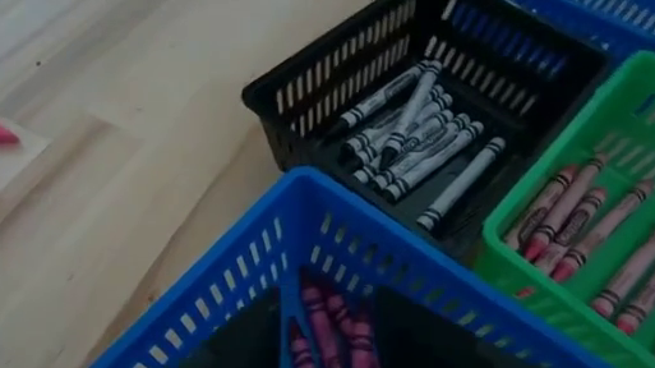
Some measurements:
1. In terms of the image's left and right, which way does the green basket at (636, 123) go to reach the black basket at (522, 76)? Return JSON.
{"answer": "left"}
2. In this image, should the gripper shift left or right to widen the gap between itself and the stray crayon at (653, 293)? Return JSON.
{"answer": "left"}
3. From the gripper's fingertips, is the magenta crayon at (613, 294) farther than 30 centimetres away in a straight line? Return JSON.
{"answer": false}
4. Should the gripper move down or up in the image if it needs to back off from the black basket at (522, 76)? Return JSON.
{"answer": "down"}
